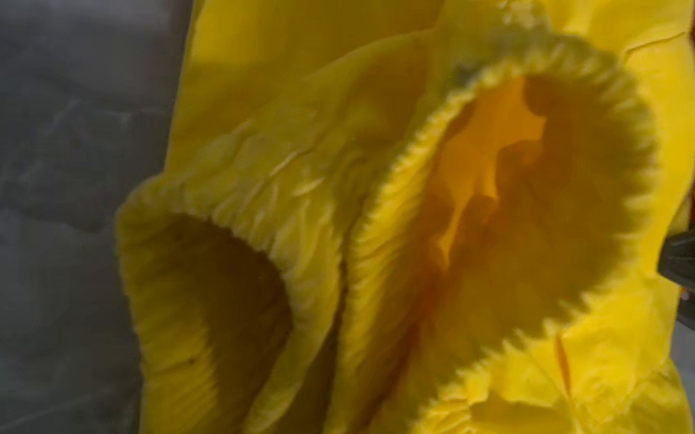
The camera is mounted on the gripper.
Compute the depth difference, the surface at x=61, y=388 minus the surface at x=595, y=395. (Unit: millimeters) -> -107 mm
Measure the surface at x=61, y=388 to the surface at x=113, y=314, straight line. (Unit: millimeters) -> 18 mm
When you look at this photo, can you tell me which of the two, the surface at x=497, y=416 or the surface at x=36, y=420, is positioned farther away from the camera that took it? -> the surface at x=497, y=416
